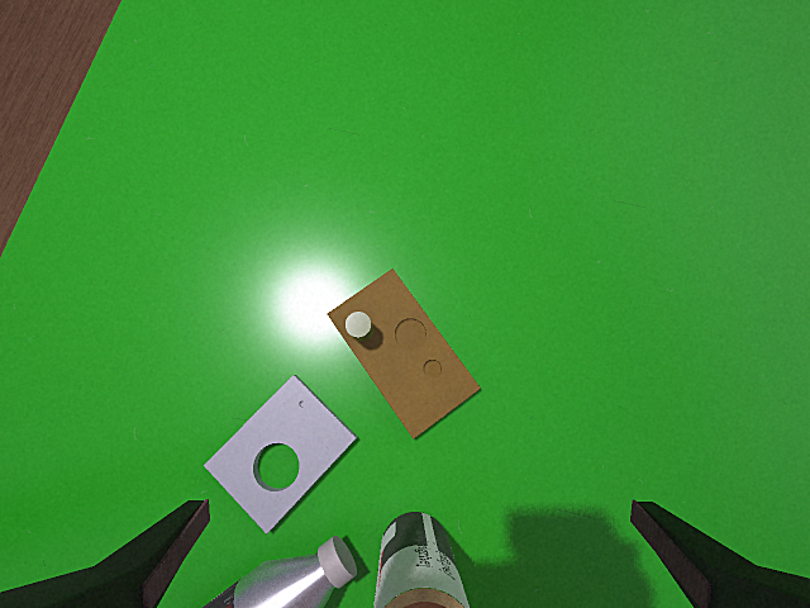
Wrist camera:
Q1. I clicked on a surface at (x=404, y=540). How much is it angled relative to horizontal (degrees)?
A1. 90 deg

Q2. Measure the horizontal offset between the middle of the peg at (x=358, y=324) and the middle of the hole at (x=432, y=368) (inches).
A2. 3 inches

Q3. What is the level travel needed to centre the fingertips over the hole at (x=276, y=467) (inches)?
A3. 4 inches

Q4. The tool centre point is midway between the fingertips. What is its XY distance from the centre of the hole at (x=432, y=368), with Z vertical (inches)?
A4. 2 inches

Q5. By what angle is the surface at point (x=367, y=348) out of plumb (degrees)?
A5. 89 deg

